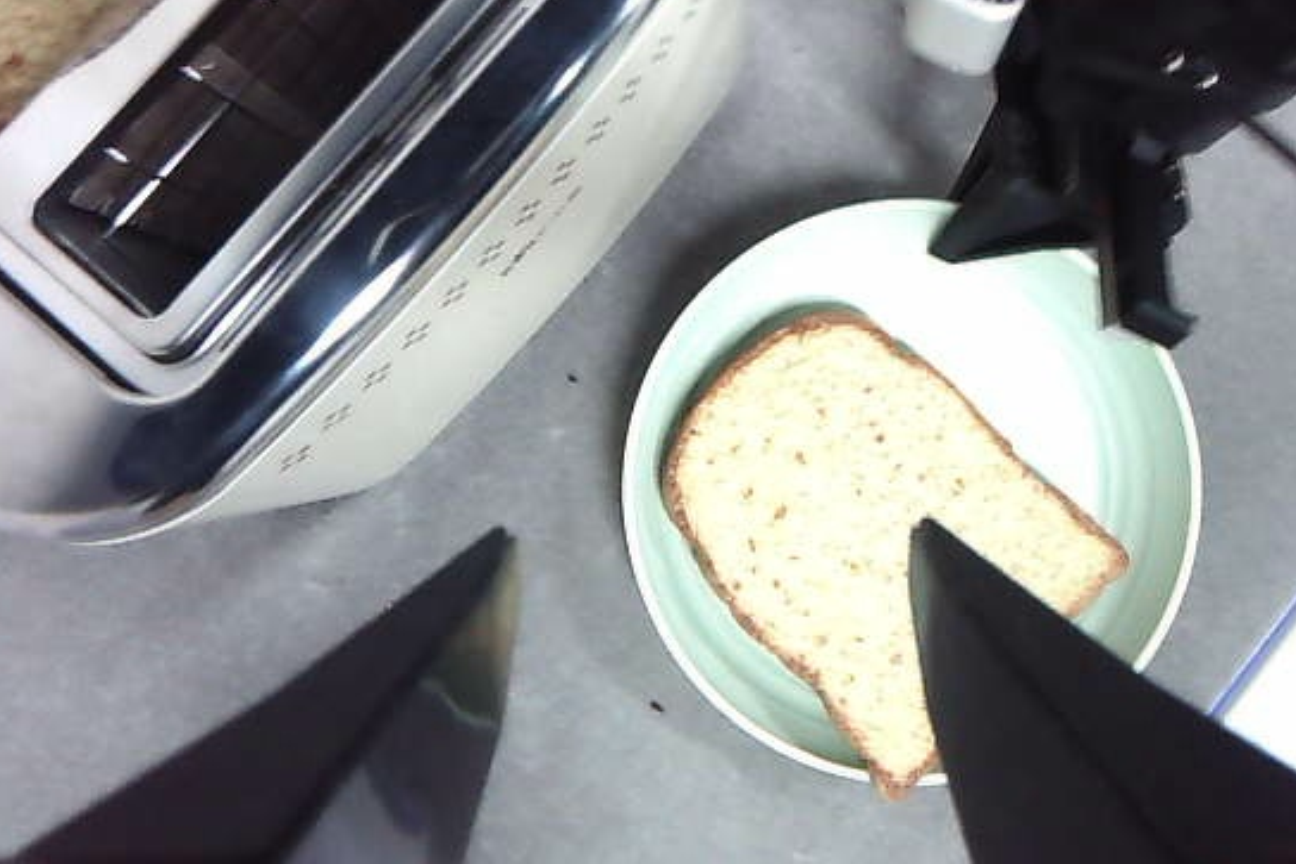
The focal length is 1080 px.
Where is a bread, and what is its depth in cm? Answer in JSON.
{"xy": [827, 441], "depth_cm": 37.2}
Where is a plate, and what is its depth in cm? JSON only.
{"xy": [1087, 398], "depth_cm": 40.1}
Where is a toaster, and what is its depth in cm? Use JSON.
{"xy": [265, 234], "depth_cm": 23.0}
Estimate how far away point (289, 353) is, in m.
0.227
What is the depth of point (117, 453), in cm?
22.3
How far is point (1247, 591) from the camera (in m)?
0.405
